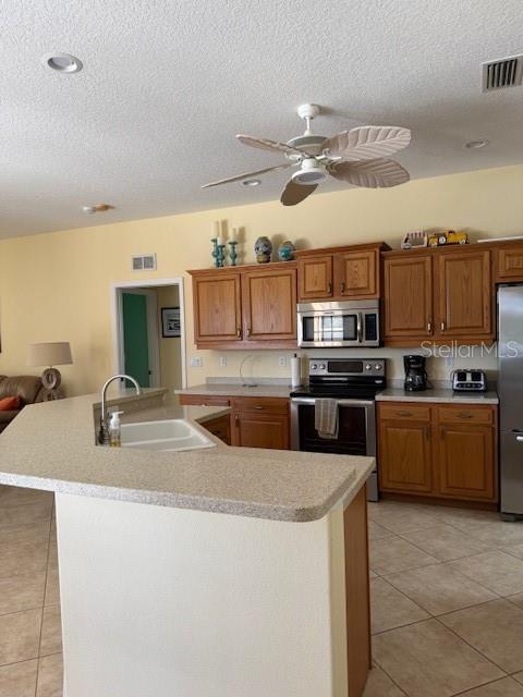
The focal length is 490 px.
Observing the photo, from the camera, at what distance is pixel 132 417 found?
10.7ft

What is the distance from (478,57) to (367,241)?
2238 mm

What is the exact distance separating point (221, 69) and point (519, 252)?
2.61 meters

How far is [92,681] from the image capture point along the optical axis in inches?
61.5

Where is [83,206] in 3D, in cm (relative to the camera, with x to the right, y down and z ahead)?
(-177, -141, 486)

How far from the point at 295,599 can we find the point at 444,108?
283 cm

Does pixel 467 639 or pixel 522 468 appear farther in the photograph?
pixel 522 468

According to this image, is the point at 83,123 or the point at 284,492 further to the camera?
the point at 83,123

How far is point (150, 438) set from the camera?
2988 mm

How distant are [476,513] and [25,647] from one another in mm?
3138

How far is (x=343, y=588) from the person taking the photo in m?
1.38

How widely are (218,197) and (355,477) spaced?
3.64 m

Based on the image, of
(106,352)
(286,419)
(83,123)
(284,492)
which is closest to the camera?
(284,492)

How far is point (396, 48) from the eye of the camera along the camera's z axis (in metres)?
2.28

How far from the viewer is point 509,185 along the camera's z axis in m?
4.09

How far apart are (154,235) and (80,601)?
14.9 feet

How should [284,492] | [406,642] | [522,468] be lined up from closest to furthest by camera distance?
1. [284,492]
2. [406,642]
3. [522,468]

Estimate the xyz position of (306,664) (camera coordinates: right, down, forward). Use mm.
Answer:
(118, 823, 1270)

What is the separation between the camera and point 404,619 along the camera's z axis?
242 centimetres

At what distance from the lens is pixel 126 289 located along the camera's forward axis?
6109mm

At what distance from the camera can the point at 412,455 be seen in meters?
3.91

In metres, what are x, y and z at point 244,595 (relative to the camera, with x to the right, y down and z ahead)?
(-0.05, 0.67, 1.32)

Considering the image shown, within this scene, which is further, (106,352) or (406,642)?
(106,352)
